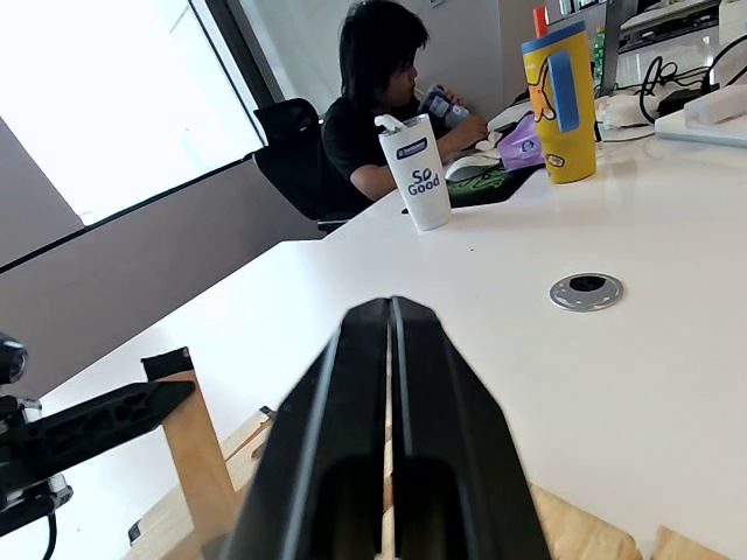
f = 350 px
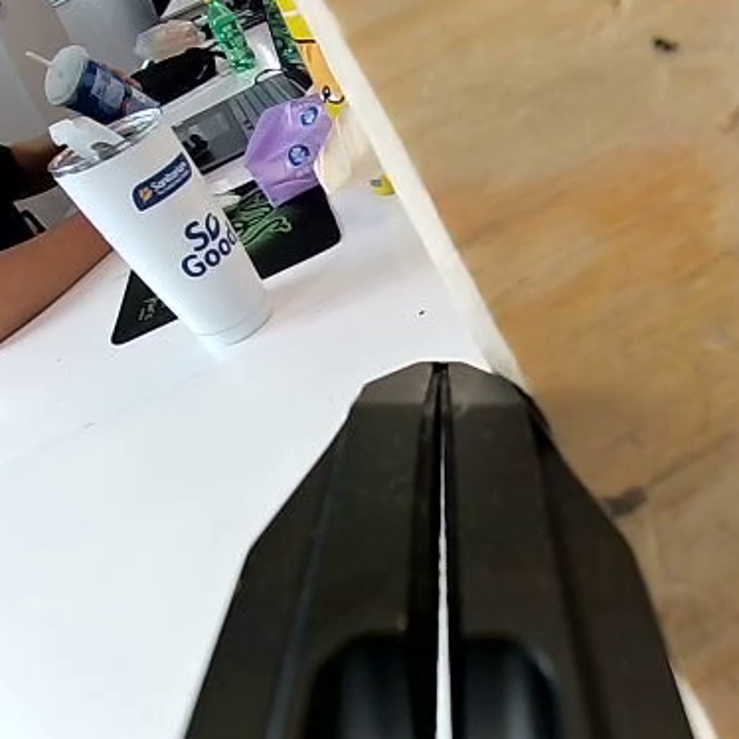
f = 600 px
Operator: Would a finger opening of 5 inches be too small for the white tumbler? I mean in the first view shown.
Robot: no
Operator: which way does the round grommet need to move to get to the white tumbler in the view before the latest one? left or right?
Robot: left
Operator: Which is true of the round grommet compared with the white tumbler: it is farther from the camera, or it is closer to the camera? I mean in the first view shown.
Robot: closer
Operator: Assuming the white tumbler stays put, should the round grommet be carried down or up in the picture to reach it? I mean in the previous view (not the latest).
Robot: up
